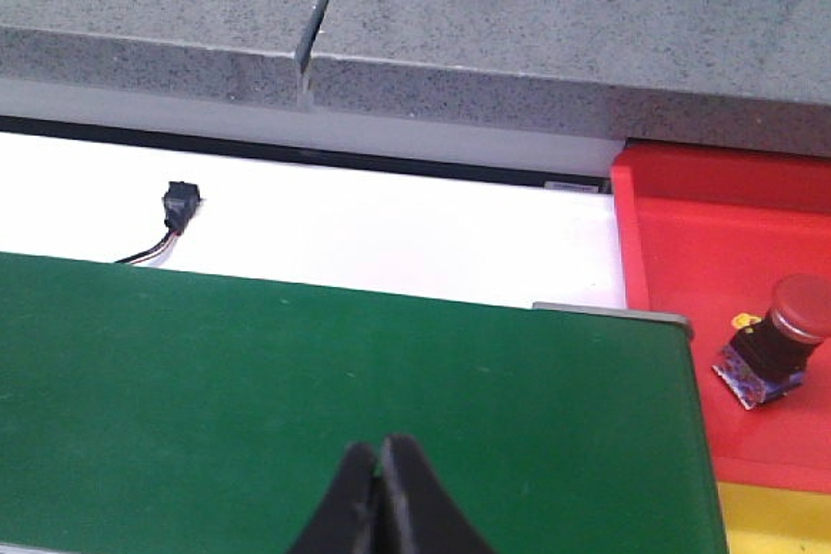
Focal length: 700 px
How far ahead, along the approach direction, is the red button from the gripper fingers (cm)?
Answer:
23.4
Along the direction of approach, how far does the yellow tray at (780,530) lie ahead of the tips (cm)?
Answer:
19.1
Is the yellow tray right of the gripper or left of it?
Answer:
right
